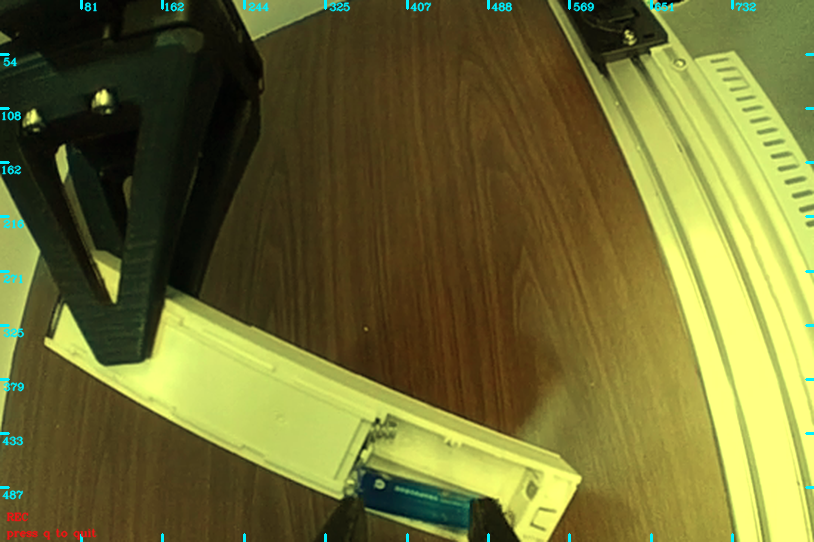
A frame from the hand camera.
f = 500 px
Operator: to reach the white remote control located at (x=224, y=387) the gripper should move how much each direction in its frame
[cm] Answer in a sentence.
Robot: Travel 4.8 cm left, 1.1 cm up and 2.8 cm forward.
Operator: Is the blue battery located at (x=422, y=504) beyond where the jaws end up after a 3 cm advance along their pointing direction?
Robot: no
